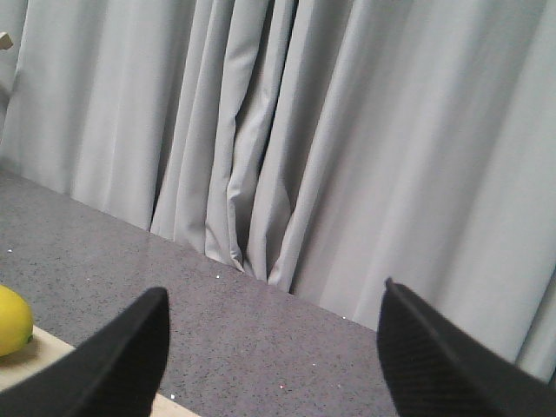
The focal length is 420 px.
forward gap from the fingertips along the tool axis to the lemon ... 23.4 centimetres
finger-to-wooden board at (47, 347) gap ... 41.0 centimetres
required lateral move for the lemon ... Left
